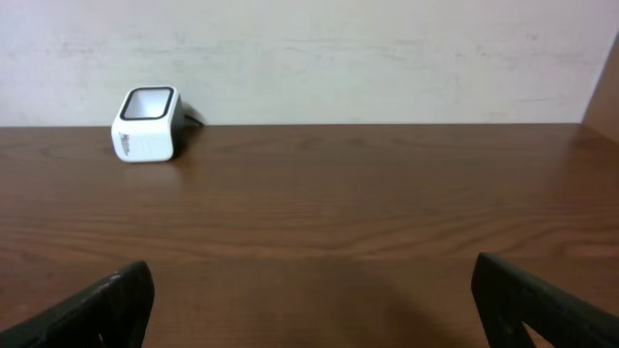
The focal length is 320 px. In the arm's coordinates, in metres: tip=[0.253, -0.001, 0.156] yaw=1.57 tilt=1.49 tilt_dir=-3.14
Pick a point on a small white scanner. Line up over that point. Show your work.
Small white scanner: at (149, 122)
Spot straight below the gripper: below the picture
Offset right in the picture ≈ -0.237 m
Offset up in the picture ≈ 0.372 m
Picture right, in the arm's axes = (cos(yaw), sin(yaw)) = (cos(1.57), sin(1.57)) = (0.001, 1.000)
Picture up, in the arm's axes = (-sin(yaw), cos(yaw)) = (-1.000, 0.001)
Move = offset right * picture right + offset up * picture up = -0.237 * (0.001, 1.000) + 0.372 * (-1.000, 0.001) = (-0.372, -0.237) m
Target = tip + move = (0.253, -0.001) + (-0.372, -0.237) = (-0.119, -0.238) m
Distance to move = sqrt((-0.372)^2 + (-0.237)^2) = 0.441 m
Lined up before moving (within 0.02 m)? 0.441 >= 0.02, so no
